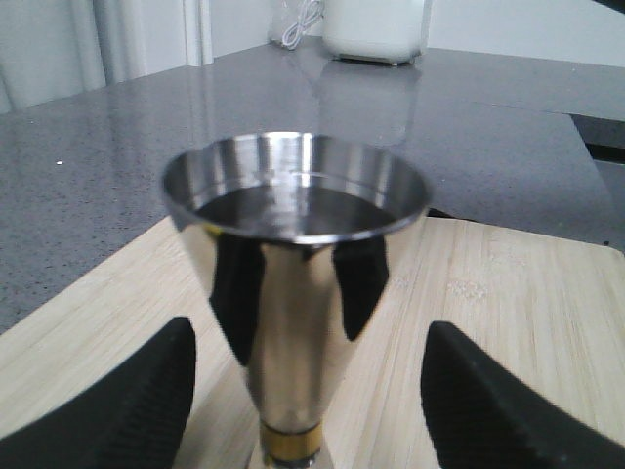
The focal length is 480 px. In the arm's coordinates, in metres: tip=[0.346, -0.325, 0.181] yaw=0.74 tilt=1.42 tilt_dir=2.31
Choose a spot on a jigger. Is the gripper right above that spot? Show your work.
Jigger: pixel (296, 225)
Spot straight below the gripper: (311, 351)
Gap right in the image ≈ -0.004 m
Gap up in the image ≈ -0.004 m
Image right, in the arm's axes = (cos(yaw), sin(yaw)) = (cos(0.74), sin(0.74)) = (0.738, 0.674)
Image up, in the arm's axes = (-sin(yaw), cos(yaw)) = (-0.674, 0.738)
Move = gap right × image right + gap up × image up = -0.004 × (0.738, 0.674) + (-0.004) × (-0.674, 0.738) = (0.000, -0.006) m
Target = tip + move = (0.346, -0.325) + (0.000, -0.006) = (0.346, -0.331) m
Distance to move = √(0.000² + (-0.006)²) = 0.006 m
Lined up (within 0.02 m)? 0.006 < 0.02, so yes
